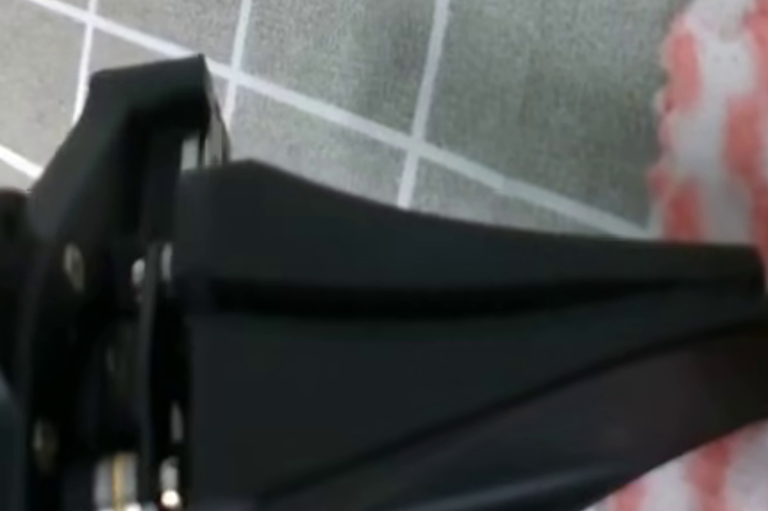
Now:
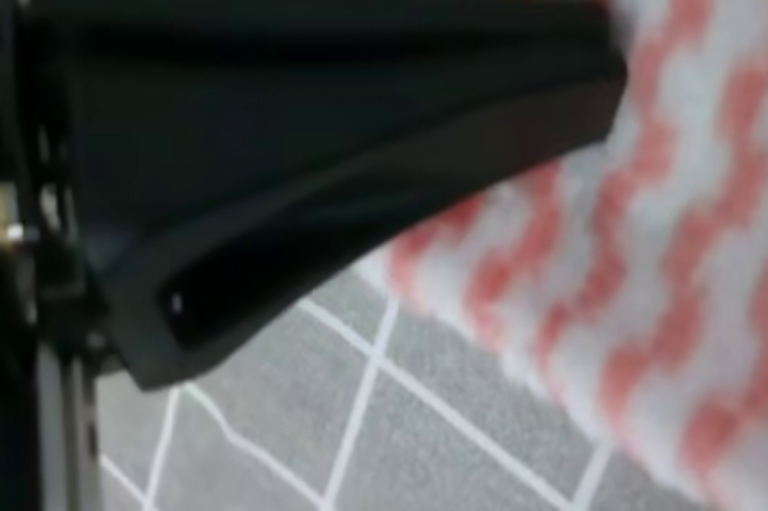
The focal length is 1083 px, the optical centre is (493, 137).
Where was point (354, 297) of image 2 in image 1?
out of view
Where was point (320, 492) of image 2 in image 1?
out of view
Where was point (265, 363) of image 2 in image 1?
out of view
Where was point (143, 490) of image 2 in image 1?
out of view
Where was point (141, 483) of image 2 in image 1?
out of view
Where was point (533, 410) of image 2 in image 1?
out of view
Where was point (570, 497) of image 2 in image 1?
out of view
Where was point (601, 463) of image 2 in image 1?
out of view
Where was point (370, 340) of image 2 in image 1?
out of view
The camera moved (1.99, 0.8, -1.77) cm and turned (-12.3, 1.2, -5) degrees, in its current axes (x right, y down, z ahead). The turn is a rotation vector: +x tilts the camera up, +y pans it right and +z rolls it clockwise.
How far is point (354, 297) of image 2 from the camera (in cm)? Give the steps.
Same point in image 1: out of view, so can't triangulate
Depth ≈ 21.1 cm
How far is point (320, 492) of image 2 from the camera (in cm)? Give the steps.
Same point in image 1: out of view, so can't triangulate
Depth ≈ 22.6 cm
